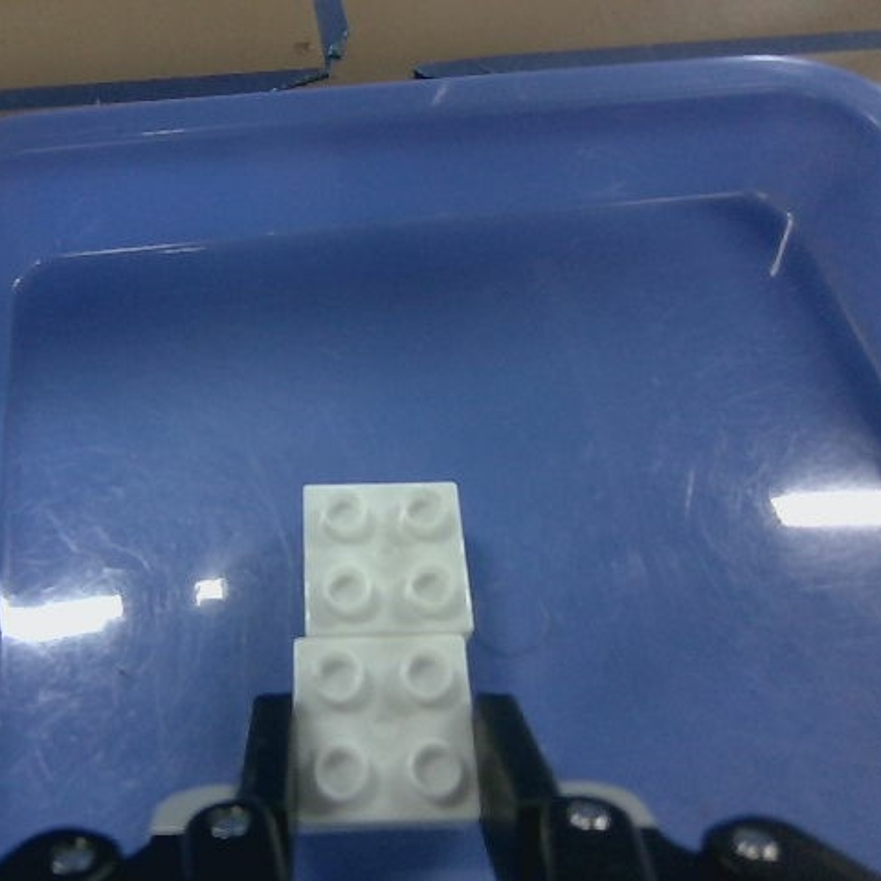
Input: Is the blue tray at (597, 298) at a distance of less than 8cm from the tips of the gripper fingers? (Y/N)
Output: N
